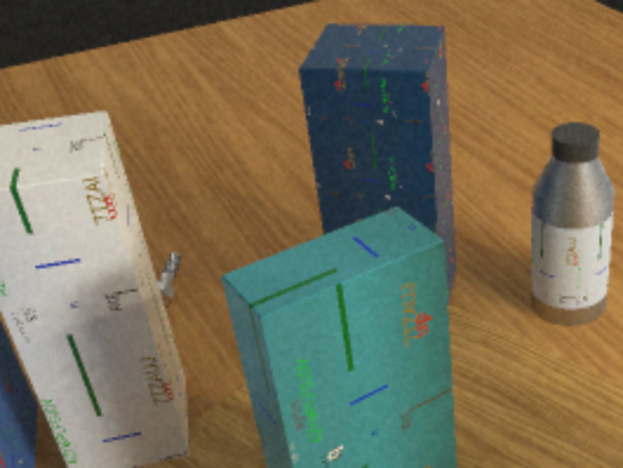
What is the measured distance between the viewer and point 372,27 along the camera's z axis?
0.587 meters

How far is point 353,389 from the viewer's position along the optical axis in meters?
0.419

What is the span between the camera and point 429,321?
0.424 m

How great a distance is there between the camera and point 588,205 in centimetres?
55.9

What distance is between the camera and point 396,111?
21.37 inches

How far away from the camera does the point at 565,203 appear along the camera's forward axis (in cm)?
56.1

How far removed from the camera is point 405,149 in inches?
21.84
